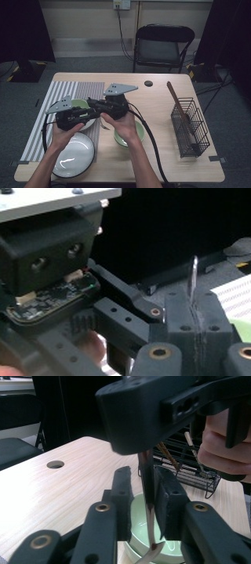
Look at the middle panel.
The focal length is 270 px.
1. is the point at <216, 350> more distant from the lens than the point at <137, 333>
No
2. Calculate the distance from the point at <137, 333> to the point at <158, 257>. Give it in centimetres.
137.8
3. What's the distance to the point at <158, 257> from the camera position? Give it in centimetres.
150.3
